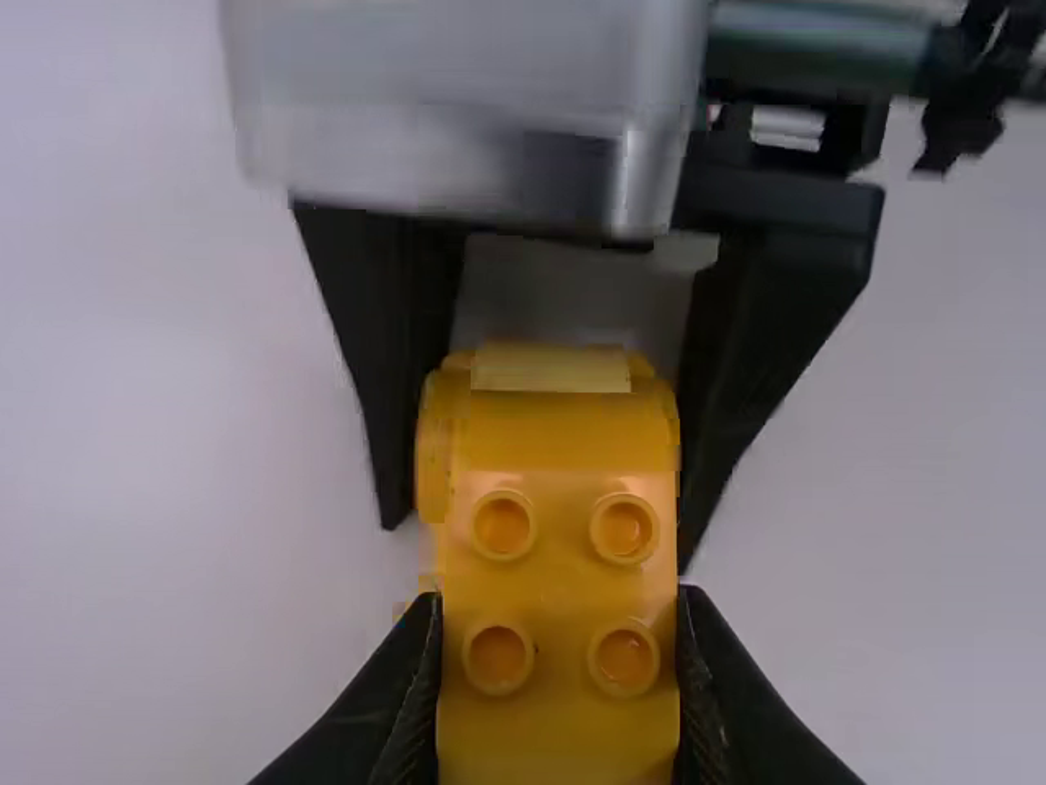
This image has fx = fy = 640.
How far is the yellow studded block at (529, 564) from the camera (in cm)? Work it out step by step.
Physical span ≈ 3.2 cm
Opposite edges: (435, 565), (676, 564)
Span in pixels = √((676 − 435)² + (565 − 564)²) = 241 px
Distance from the camera = focal length × physical span / span in pixels = 640 × 3.2 / 241 = 8.5 cm
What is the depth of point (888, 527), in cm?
15.8
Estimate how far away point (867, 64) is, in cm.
8.8
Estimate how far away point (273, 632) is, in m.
0.148
